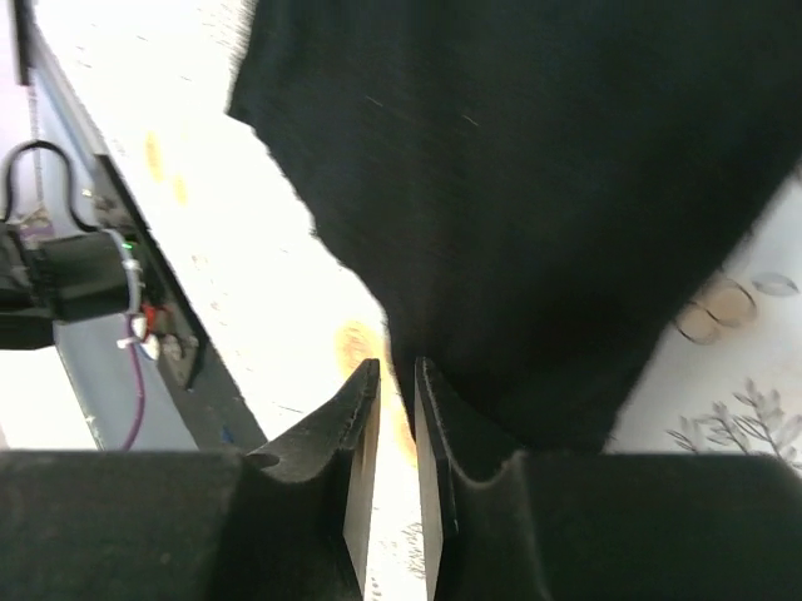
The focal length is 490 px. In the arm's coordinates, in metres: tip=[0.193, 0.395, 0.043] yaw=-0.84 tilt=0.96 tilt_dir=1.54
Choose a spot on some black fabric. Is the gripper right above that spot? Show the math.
Black fabric: at (533, 174)
Going straight down, the gripper lands at: (447, 350)
Gap right in the image ≈ 0.030 m
Gap up in the image ≈ 0.058 m
Image right, in the arm's axes = (cos(yaw), sin(yaw)) = (cos(-0.84), sin(-0.84)) = (0.667, -0.745)
Image up, in the arm's axes = (-sin(yaw), cos(yaw)) = (0.745, 0.667)
Move = gap right * image right + gap up * image up = 0.030 * (0.667, -0.745) + 0.058 * (0.745, 0.667) = (0.063, 0.016) m
Goal = tip + move = (0.193, 0.395) + (0.063, 0.016) = (0.256, 0.411) m
Length of the move = sqrt(0.063^2 + 0.016^2) = 0.065 m
Lined up (within 0.02 m)? 0.065 >= 0.02, so no
